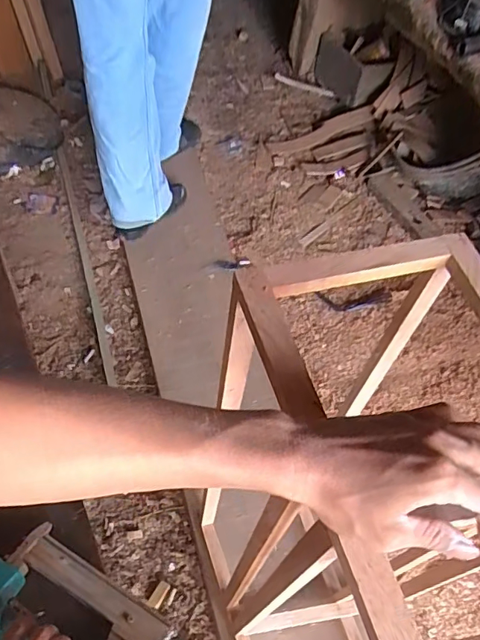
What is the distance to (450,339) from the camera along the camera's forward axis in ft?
4.32

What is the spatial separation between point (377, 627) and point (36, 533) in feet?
1.49

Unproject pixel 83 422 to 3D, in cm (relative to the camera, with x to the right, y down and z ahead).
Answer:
(-7.9, 5.3, 24.6)

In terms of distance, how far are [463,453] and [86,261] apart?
4.140 feet

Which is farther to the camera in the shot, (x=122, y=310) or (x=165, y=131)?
(x=165, y=131)

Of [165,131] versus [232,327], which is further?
[165,131]

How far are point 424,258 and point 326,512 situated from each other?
0.887 ft

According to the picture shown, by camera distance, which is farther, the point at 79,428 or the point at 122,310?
the point at 122,310

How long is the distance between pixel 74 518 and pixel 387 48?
1952 mm

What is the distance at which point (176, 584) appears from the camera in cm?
88.5

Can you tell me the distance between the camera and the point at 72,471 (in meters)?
0.24

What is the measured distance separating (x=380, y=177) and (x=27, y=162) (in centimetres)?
108.5

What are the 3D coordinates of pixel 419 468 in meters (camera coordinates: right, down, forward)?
(0.098, 0.082, 0.268)

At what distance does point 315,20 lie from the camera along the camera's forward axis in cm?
199.4

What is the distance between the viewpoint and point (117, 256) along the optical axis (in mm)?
1423

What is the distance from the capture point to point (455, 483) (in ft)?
0.87

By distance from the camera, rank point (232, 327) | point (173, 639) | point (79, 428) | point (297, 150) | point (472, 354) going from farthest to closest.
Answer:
point (297, 150), point (472, 354), point (173, 639), point (232, 327), point (79, 428)

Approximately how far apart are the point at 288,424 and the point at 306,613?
71.2 cm

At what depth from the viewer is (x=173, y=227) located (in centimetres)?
146.1

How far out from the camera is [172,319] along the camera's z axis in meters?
1.27

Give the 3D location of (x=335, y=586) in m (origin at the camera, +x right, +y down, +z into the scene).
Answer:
(0.179, 0.496, 0.863)

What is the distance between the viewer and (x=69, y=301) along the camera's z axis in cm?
130.9

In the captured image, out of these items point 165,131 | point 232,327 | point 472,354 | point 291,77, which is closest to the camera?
point 232,327
